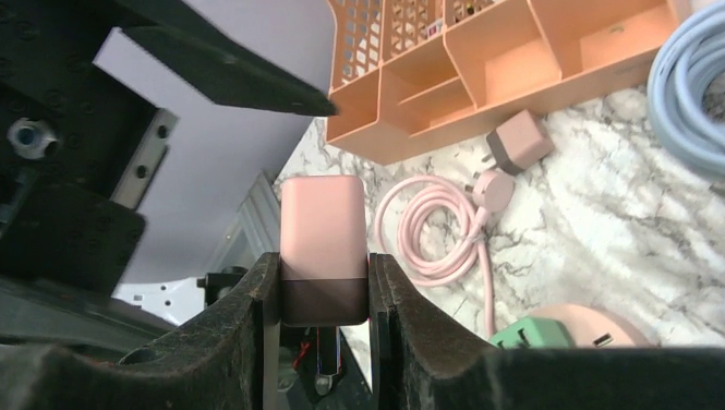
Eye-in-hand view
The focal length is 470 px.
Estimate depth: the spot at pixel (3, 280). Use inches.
5.3 inches

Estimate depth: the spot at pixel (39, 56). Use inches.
6.1 inches

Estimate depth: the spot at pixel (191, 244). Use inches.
32.4 inches

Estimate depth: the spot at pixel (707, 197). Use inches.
12.6 inches

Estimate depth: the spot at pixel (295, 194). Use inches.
5.5 inches

